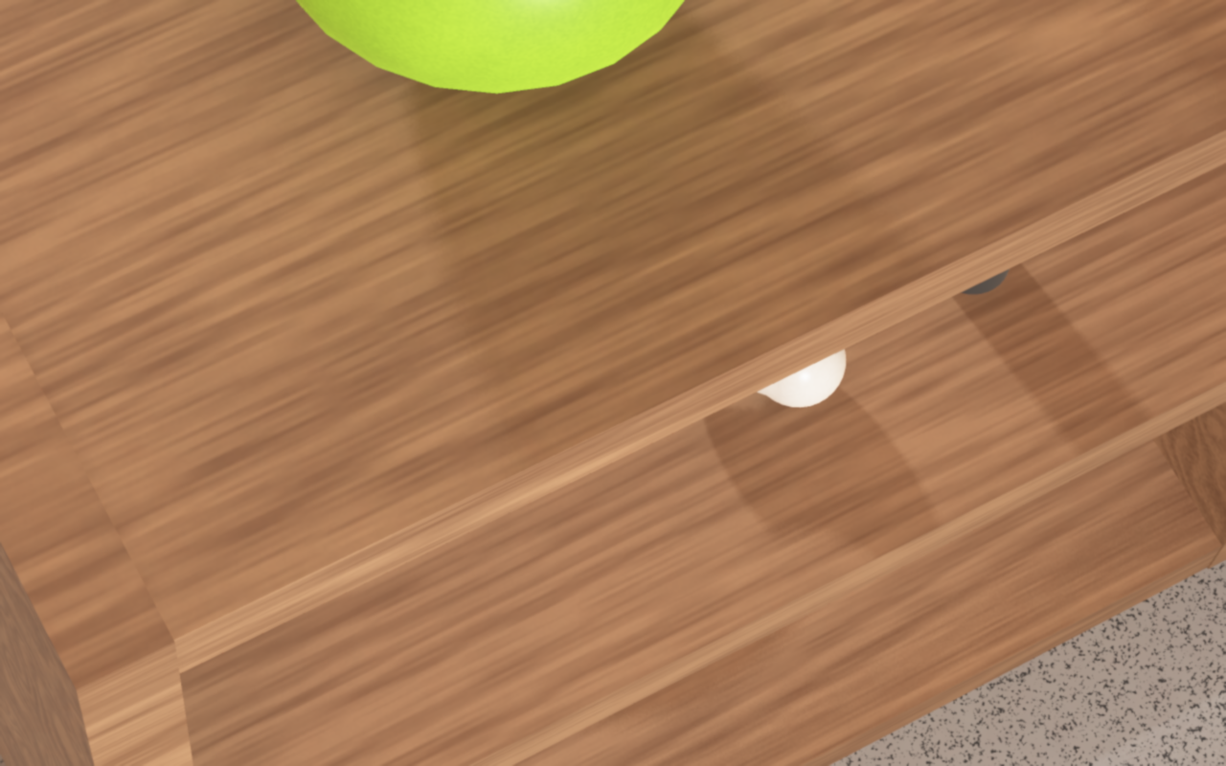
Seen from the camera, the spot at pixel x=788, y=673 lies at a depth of 844 mm.
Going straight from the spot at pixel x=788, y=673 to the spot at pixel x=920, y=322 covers 158 mm.
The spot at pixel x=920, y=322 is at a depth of 714 mm.
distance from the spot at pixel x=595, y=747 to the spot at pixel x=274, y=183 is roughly 318 mm
